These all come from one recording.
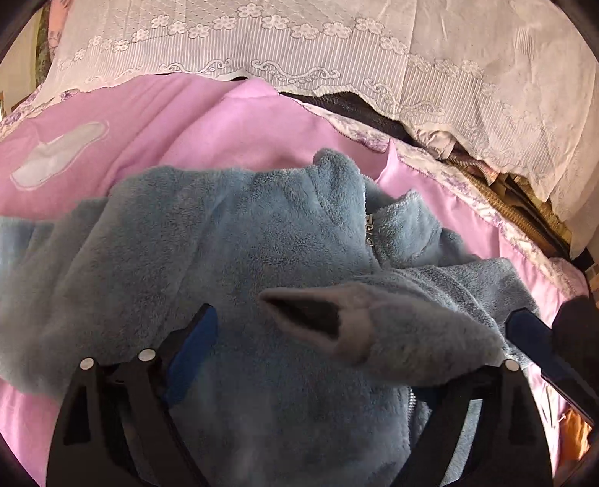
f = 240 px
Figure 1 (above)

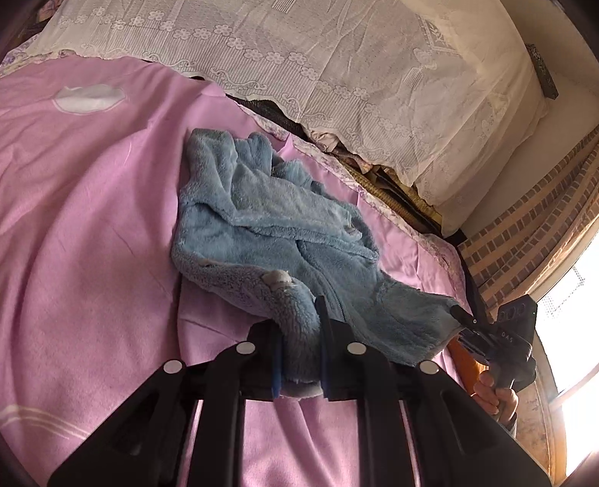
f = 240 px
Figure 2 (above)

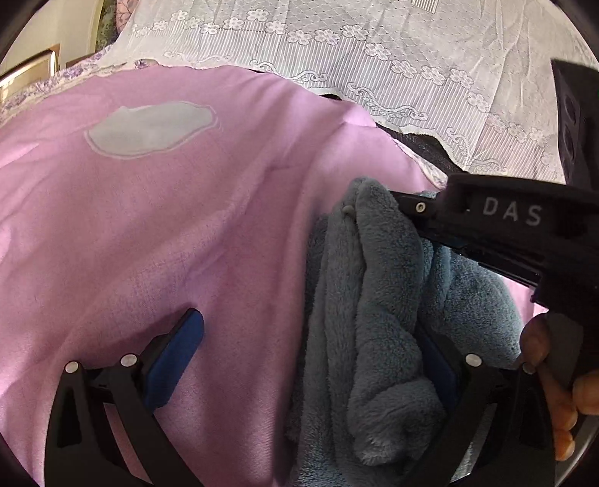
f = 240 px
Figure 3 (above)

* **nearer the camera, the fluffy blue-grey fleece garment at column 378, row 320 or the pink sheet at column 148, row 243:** fluffy blue-grey fleece garment
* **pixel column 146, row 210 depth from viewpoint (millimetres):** 135
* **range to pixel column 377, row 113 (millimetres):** 423
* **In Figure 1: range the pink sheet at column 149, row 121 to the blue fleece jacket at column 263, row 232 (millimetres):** 220
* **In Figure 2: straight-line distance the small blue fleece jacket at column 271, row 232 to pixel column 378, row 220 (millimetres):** 402
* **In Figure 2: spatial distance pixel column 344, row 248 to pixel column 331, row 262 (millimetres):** 53
